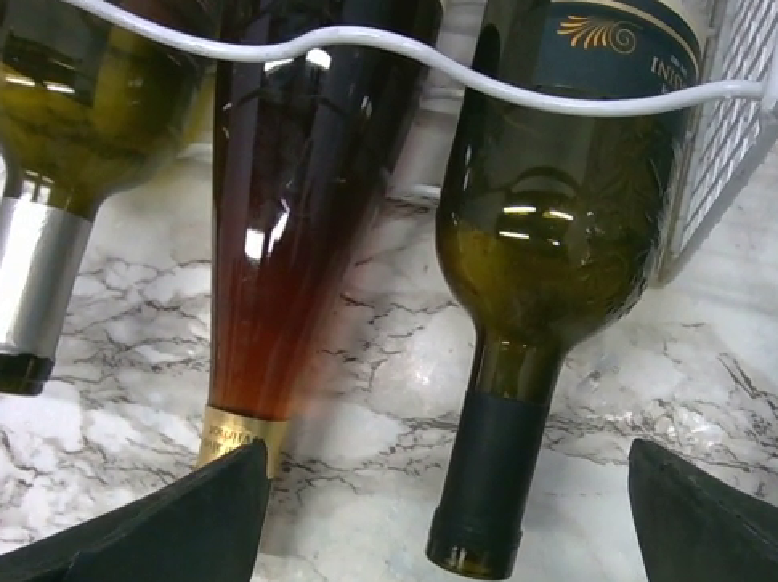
(1) How far left or right of the fingertips is the gold cap located at <228, 432>?
Solution: 7.8 cm left
(2) Work out how far left or right the wine bottle located at <82, 103> is from the claw.
Solution: 12.7 cm left
(3) How far ahead, along the approach direction, is the gold cap located at <228, 432> from the gripper fingers?
Solution: ~4.6 cm
